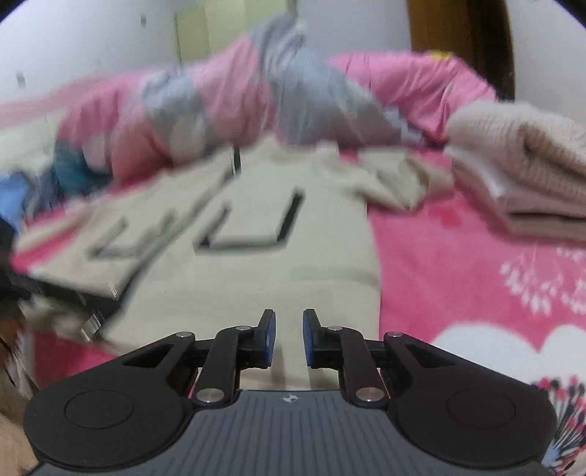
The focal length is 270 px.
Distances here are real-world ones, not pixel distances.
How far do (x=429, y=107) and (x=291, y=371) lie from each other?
0.67 m

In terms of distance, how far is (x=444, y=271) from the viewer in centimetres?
20.2

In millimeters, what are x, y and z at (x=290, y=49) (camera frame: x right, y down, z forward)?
(1, -466, 508)

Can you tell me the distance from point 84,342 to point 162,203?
261 mm

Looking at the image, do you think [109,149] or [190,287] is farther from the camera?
[109,149]

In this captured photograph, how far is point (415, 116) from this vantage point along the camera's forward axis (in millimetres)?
563

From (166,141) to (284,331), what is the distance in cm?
59.3

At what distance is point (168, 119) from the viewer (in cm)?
52.7

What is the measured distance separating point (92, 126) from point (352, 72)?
2.214ft

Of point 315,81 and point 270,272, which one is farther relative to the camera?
point 315,81

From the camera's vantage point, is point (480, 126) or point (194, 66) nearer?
point (480, 126)

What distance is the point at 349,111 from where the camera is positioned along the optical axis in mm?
527

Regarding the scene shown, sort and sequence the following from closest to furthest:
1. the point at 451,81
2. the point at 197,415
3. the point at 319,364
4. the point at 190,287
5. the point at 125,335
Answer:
the point at 197,415 → the point at 319,364 → the point at 125,335 → the point at 190,287 → the point at 451,81

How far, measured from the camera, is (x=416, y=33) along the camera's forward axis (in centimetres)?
142.9

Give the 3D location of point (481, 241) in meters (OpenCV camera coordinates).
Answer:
(0.193, -0.010, 0.228)

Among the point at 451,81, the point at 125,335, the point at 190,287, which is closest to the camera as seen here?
the point at 125,335

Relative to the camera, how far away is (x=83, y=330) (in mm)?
179

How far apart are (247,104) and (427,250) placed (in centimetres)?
52.3

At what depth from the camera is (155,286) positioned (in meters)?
0.22

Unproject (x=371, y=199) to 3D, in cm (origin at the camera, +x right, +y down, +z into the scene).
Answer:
(9.5, -6.1, 30.8)

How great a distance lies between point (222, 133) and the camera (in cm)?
58.9

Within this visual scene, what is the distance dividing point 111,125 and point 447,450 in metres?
0.76

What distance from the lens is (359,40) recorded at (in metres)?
1.78
